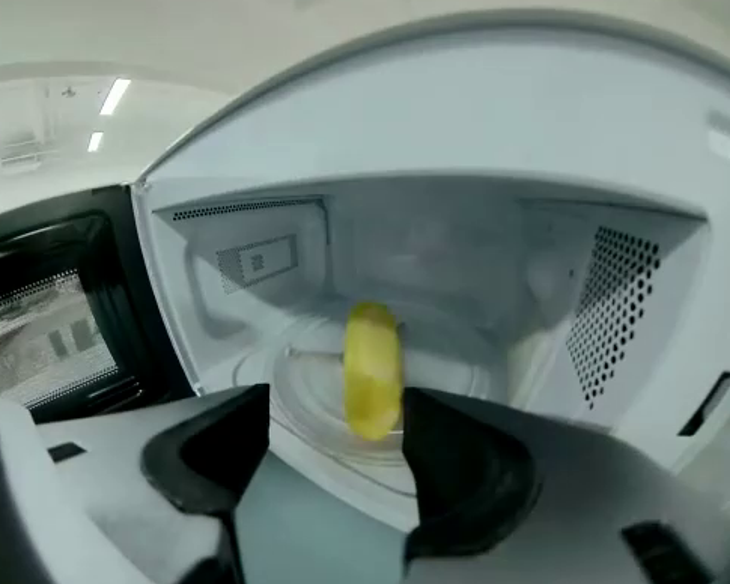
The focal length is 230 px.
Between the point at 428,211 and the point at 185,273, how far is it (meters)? 0.287 meters
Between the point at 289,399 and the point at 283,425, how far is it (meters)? 0.022 meters
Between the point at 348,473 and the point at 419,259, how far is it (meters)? 0.259 meters
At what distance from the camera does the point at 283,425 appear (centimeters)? 17.0 centimeters
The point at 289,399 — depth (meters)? 0.182 meters
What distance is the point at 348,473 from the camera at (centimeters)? 14.3 centimeters
